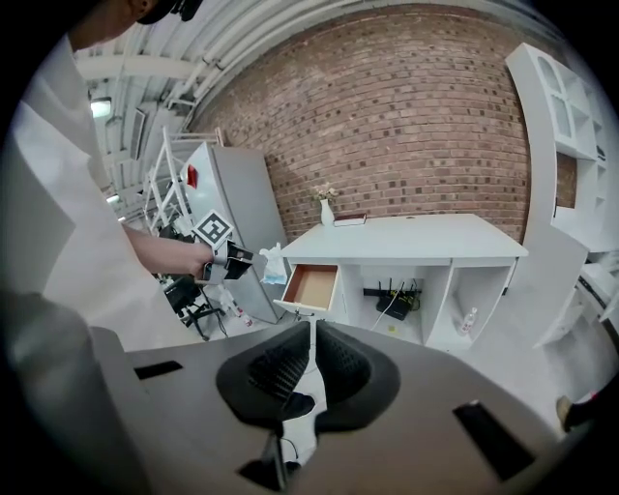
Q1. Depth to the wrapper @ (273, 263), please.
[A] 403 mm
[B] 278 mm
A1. A

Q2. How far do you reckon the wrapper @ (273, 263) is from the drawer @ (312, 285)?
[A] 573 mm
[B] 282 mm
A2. A

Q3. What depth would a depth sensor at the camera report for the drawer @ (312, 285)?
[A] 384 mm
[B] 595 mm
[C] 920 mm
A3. C

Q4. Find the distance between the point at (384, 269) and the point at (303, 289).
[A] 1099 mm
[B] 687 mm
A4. B

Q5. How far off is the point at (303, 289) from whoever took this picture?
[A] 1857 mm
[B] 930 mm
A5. B

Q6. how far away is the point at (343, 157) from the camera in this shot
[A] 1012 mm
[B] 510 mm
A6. A

